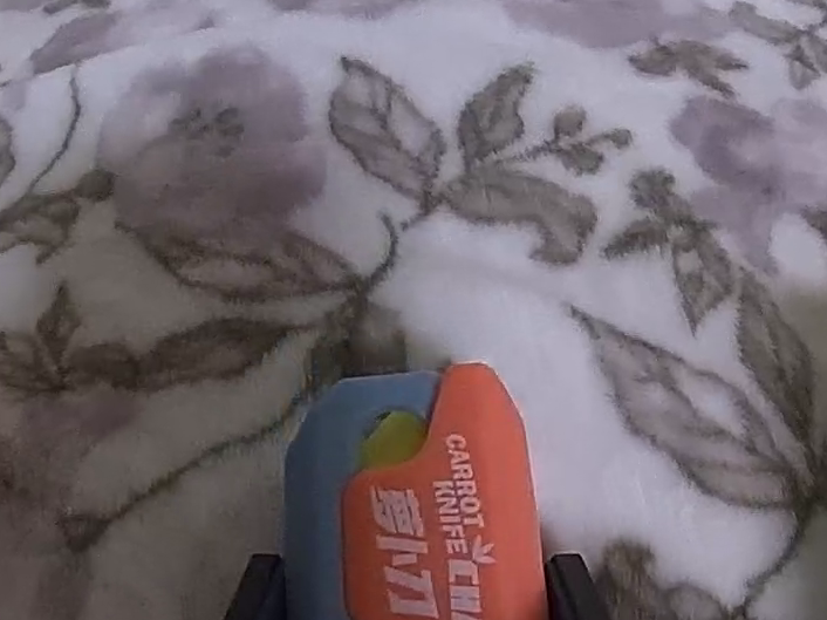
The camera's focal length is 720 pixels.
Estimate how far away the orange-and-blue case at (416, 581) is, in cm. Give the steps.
True span ≈ 3.9 cm
Endpoints: (287, 590), (542, 574)
Span in the image = √((542 − 287)² + (590 − 574)²) = 256 px
Distance = focal length × true span ÷ span in the image = 720 × 3.9 ÷ 256 = 11.0 cm
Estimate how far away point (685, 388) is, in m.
0.138
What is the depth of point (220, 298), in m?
0.152
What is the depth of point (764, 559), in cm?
12.1
